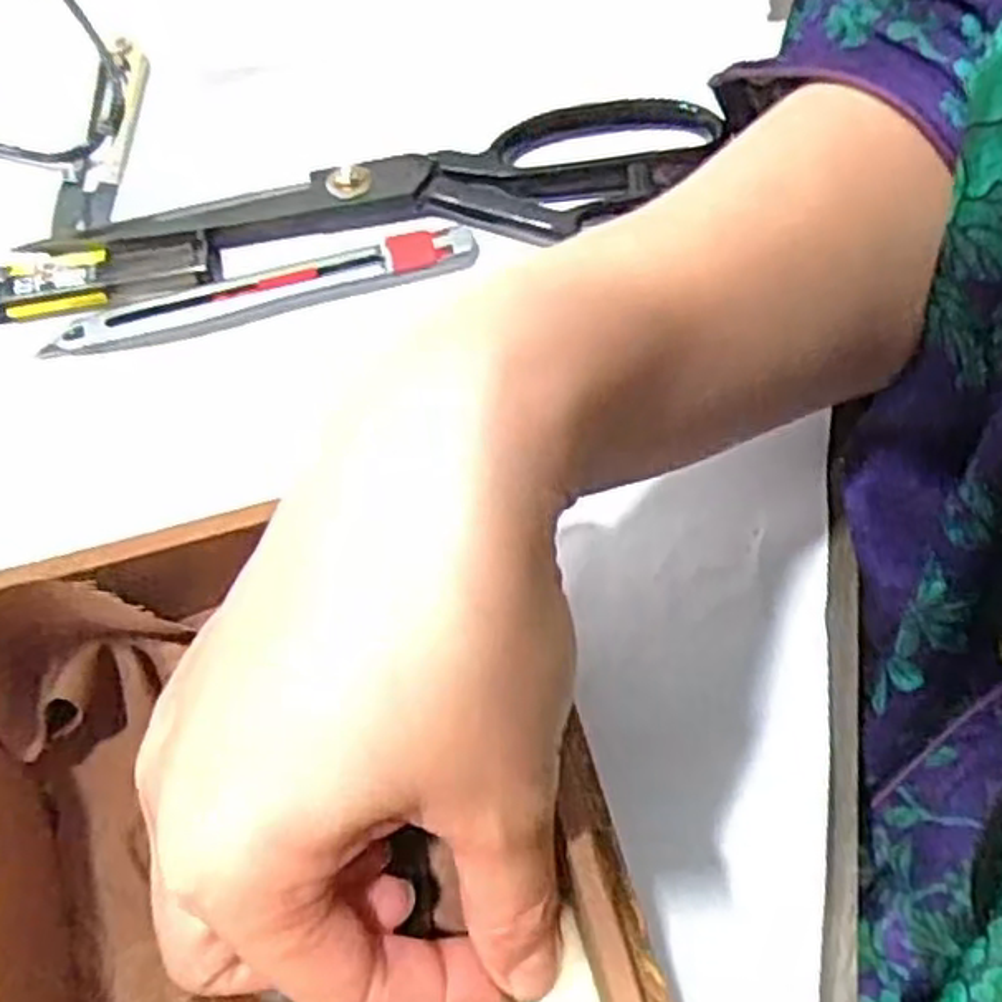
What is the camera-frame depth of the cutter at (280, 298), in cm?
36.2
